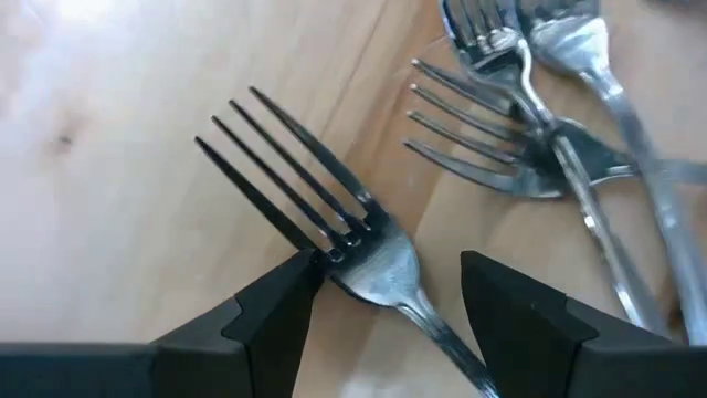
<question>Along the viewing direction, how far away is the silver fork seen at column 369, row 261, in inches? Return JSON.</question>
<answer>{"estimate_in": 4.1}</answer>
